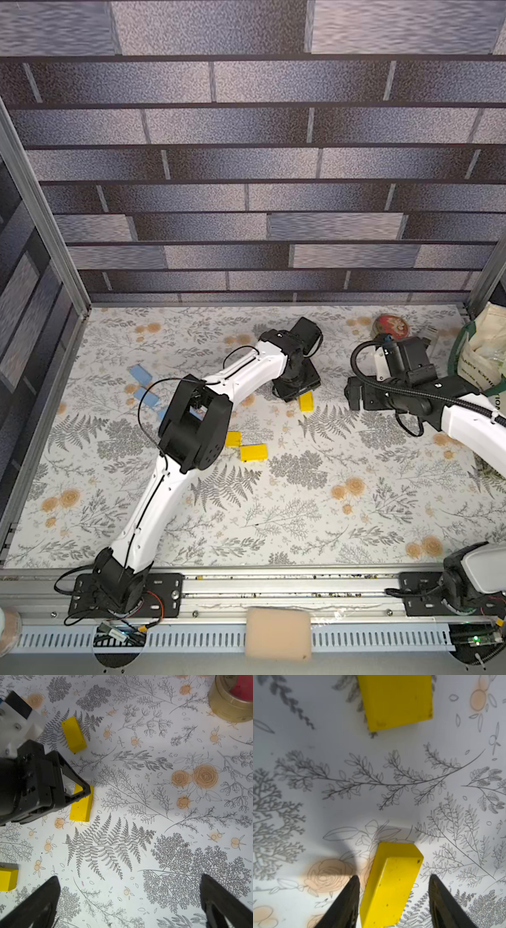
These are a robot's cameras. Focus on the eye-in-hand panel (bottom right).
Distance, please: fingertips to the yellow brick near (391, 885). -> About 3 mm from the yellow brick near (391, 885).
